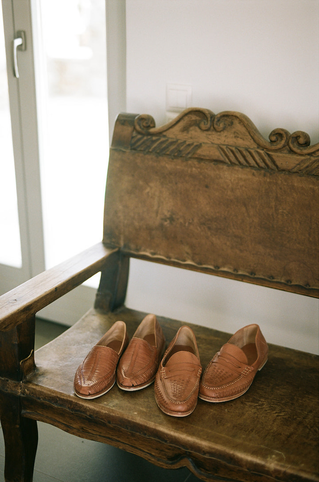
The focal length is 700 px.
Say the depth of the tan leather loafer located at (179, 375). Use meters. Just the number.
1.607
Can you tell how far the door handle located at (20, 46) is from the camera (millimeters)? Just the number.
2189
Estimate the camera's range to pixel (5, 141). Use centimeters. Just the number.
239.0
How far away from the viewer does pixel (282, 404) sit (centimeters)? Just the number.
160.9
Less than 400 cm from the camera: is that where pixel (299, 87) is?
yes
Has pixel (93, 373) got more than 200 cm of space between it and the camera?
no
